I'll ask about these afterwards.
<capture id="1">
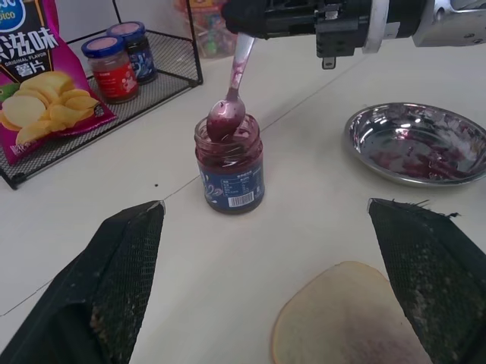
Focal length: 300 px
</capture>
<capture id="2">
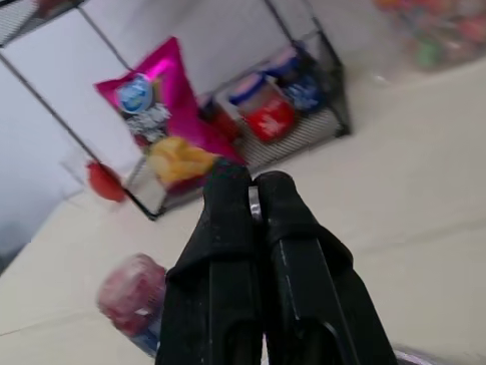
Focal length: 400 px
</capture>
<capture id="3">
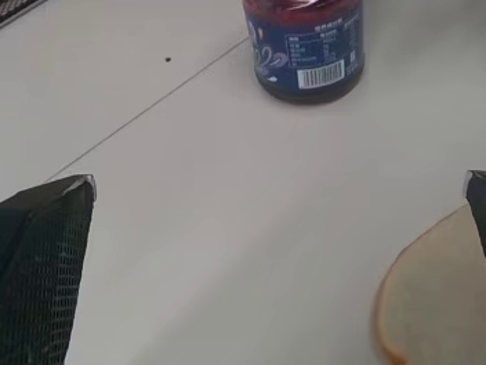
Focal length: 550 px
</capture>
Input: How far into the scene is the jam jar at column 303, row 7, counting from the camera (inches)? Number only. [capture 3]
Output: 9.2
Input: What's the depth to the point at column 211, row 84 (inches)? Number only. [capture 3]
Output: 12.1
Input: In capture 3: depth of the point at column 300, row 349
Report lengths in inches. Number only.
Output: 8.2
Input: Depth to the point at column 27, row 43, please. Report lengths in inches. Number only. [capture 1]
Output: 12.3
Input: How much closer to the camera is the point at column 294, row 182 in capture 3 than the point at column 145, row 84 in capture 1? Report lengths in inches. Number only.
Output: 10.0
